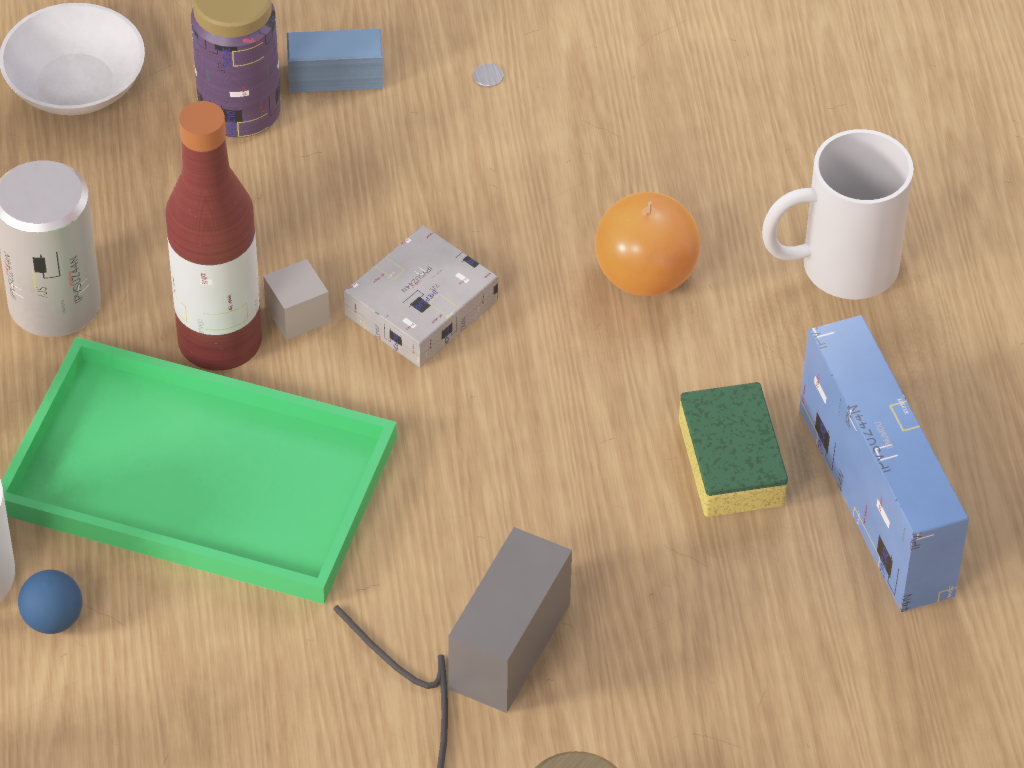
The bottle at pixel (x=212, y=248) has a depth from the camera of 2.53 m.
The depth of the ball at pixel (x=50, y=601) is 2.46 m.
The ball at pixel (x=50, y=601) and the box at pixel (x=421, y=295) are 0.36 m apart.
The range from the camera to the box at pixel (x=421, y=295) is 2.64 m.
